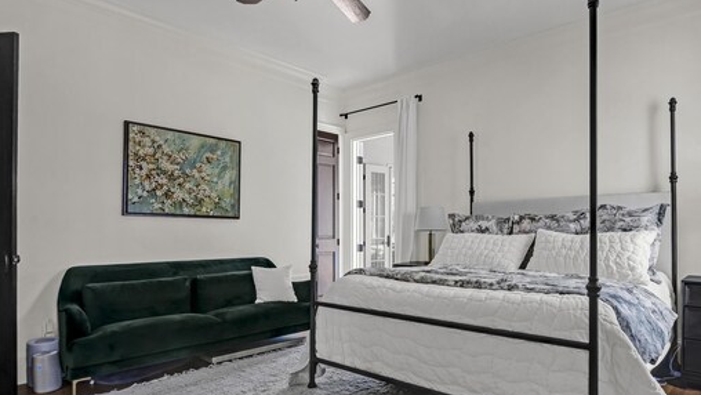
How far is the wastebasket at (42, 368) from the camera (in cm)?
309.2
